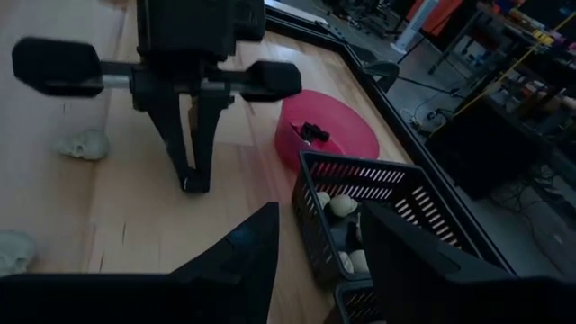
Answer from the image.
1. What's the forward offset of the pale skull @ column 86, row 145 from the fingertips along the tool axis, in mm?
105 mm
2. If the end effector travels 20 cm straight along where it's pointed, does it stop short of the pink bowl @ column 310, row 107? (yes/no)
Yes
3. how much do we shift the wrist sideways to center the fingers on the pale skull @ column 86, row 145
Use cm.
Left by 15.9 cm
